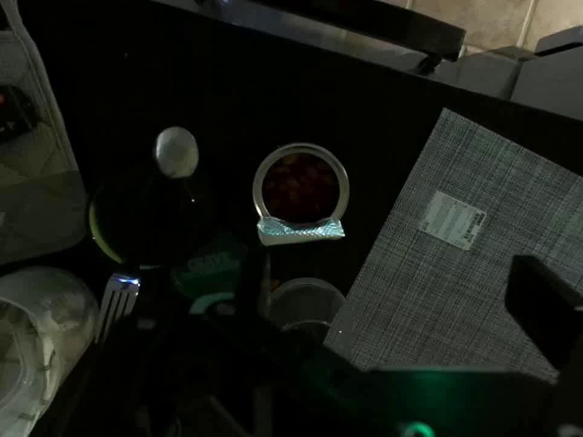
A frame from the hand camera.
Q: What is the distance between the camera and the surface at <6, 93>? Answer in a sentence.
A: Seen from the camera, the surface at <6, 93> lies at a depth of 0.380m.
Q: Range to the surface at <479, 325>? Answer in a sentence.
A: The image puts the surface at <479, 325> at a depth of 0.482m.
Q: Which is further off, the surface at <438, 383> or the surface at <23, 140>? Answer in a sentence.
A: Between the surface at <438, 383> and the surface at <23, 140>, the more distant from the lens is the surface at <23, 140>.
Q: For this image, determine the depth of the surface at <576, 260>. Answer in a sentence.
A: The z-distance from the camera to the surface at <576, 260> is 0.467m.
Q: Checking: how far is the surface at <526, 108> from the surface at <438, 383>? Answer in a sentence.
A: The vector from the surface at <526, 108> to the surface at <438, 383> has a length of 0.424m.
Q: Give me the range from the camera to the surface at <526, 108>. Answer in a sentence.
A: Along the camera's viewing axis, the surface at <526, 108> is 0.435m out.
Q: Can you tell how far the surface at <55, 133> is from the camera? Answer in a sentence.
A: From the viewpoint of this photo, the surface at <55, 133> is 0.409m away.
Q: Quick check: how far is the surface at <479, 325> from the surface at <576, 260>? Answer in a sentence.
A: The straight-line distance between the surface at <479, 325> and the surface at <576, 260> is 0.122m.
